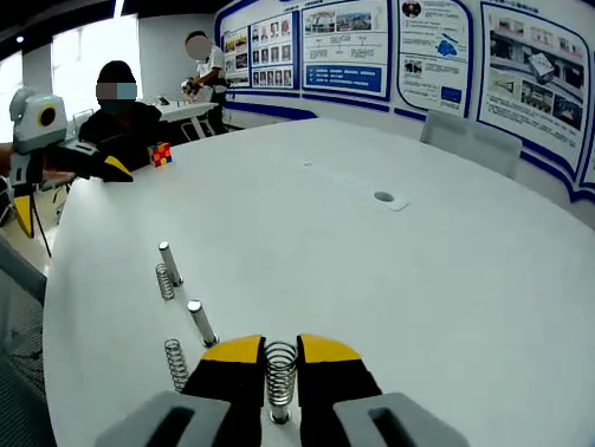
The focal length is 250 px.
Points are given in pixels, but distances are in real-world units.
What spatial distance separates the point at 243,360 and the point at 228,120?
4880 millimetres

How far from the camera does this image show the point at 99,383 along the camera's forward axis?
0.14 metres

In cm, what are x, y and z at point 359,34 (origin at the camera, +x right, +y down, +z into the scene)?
(62.9, -181.4, 185.7)

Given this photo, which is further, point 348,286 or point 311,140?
point 311,140

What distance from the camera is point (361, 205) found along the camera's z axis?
43.1 centimetres

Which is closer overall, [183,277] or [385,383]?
[385,383]

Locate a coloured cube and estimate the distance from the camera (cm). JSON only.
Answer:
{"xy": [160, 155], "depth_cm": 60.4}

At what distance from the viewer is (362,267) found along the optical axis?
11.78 inches

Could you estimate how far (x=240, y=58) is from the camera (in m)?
3.38

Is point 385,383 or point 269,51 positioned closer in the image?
point 385,383

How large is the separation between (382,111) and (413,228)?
83.97 inches

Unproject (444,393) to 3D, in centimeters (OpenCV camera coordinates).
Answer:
(13.4, 15.2, 15.6)

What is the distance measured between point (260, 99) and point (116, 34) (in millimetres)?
3063

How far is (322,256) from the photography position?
12.50 inches

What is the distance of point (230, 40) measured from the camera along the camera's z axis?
338.8 cm

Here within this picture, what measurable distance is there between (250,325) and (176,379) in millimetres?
90

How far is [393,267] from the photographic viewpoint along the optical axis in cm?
29.9

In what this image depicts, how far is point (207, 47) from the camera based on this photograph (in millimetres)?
2029
